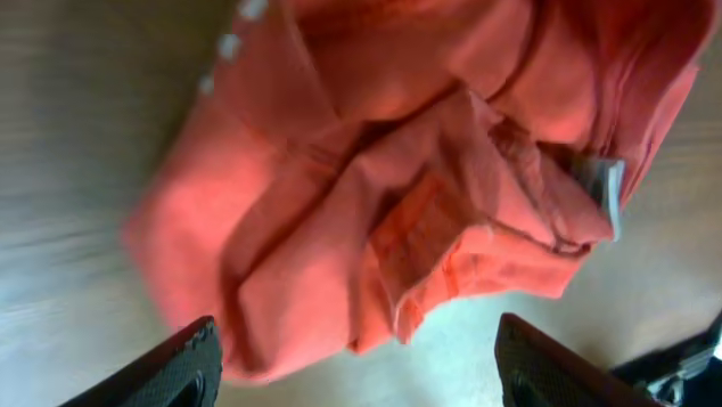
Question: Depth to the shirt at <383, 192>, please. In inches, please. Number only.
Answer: 5.6

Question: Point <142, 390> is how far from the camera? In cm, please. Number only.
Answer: 6.2

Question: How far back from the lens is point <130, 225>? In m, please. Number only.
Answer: 0.152

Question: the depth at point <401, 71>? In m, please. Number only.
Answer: 0.131

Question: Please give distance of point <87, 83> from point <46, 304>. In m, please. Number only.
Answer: 0.098

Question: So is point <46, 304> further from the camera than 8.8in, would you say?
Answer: No

